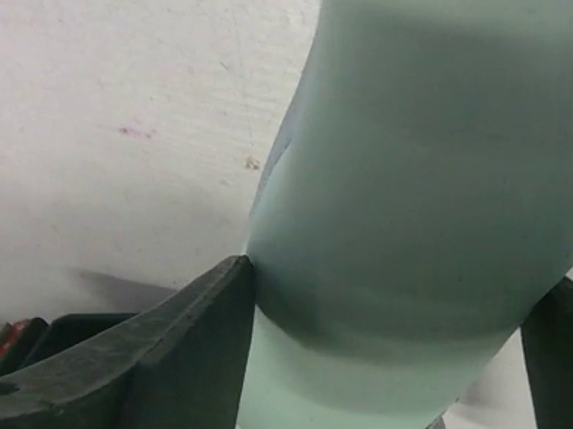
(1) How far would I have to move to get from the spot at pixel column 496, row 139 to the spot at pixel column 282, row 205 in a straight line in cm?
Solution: roughly 4.8 cm
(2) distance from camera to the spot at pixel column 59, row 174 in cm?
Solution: I'd say 24.6 cm.
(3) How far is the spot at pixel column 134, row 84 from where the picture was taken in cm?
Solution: About 19.7 cm from the camera.
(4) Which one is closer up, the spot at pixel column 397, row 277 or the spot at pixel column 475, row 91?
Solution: That's the spot at pixel column 475, row 91.
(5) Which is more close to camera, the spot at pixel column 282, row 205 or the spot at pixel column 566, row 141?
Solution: The spot at pixel column 566, row 141, by the look of it.
